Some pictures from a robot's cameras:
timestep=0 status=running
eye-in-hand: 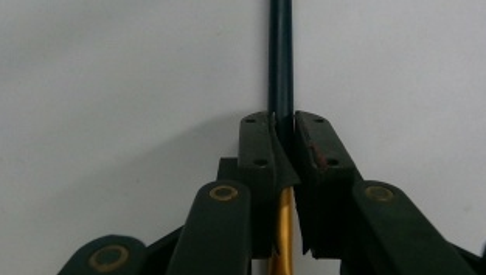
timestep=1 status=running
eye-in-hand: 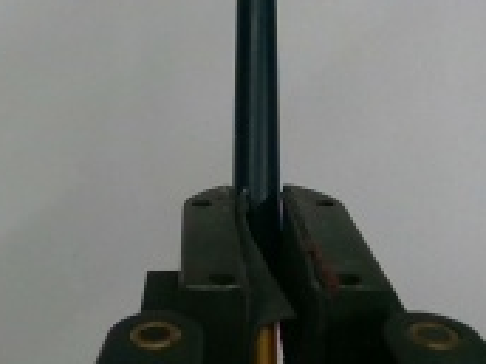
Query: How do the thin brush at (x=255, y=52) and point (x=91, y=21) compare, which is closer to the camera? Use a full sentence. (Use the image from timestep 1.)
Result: Out of the thin brush at (x=255, y=52) and point (x=91, y=21), closest to the camera is the thin brush at (x=255, y=52).
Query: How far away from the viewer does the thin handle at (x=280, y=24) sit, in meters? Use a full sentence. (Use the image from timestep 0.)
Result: The distance between the lens and the thin handle at (x=280, y=24) is 0.106 m.
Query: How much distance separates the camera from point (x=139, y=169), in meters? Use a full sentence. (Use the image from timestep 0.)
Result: The scene depth at point (x=139, y=169) is 0.105 m.
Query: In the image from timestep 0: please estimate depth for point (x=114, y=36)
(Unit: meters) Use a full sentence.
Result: Point (x=114, y=36) is at a depth of 0.104 m.
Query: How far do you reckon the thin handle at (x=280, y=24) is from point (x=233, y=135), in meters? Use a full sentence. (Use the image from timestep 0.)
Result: The segment joining the thin handle at (x=280, y=24) and point (x=233, y=135) has a length of 0.039 m.
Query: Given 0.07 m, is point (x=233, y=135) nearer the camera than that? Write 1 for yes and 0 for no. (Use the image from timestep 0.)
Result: 0
